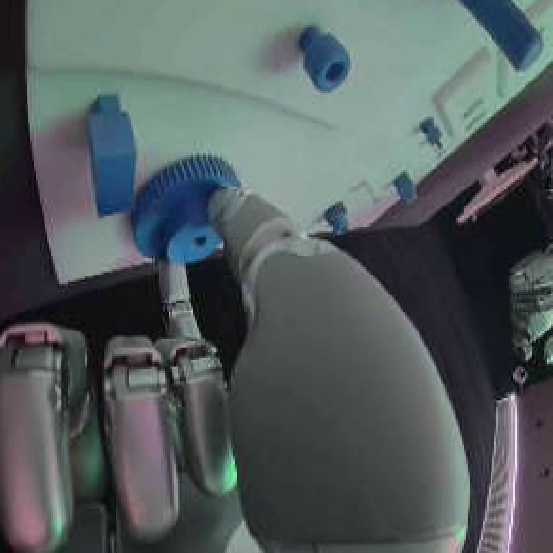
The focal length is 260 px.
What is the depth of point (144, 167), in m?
0.096
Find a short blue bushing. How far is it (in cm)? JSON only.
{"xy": [326, 57], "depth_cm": 5.7}
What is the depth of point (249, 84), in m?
0.070
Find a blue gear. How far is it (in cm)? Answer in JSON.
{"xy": [182, 205], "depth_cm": 11.3}
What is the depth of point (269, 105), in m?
0.097
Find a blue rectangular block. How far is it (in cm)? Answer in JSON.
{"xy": [112, 152], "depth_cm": 5.7}
